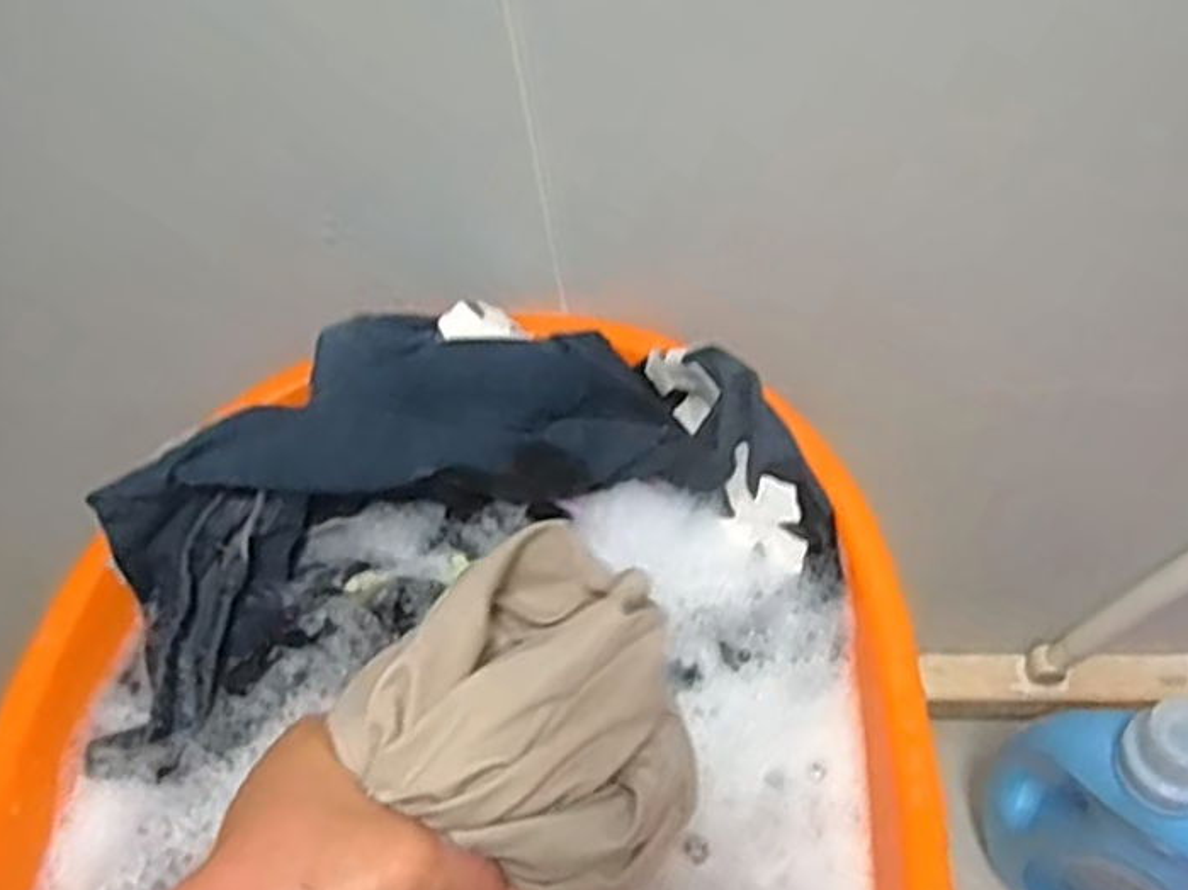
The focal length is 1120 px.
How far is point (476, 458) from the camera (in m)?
0.53
